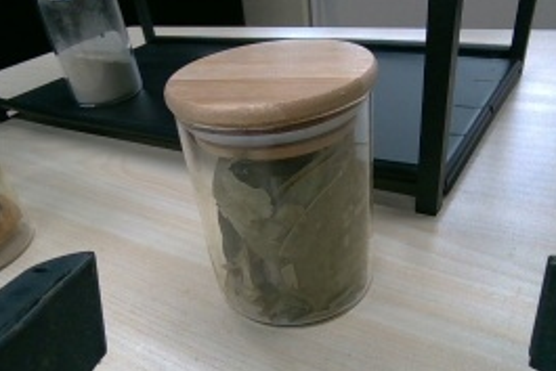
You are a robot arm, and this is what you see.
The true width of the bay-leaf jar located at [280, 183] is 61 mm.
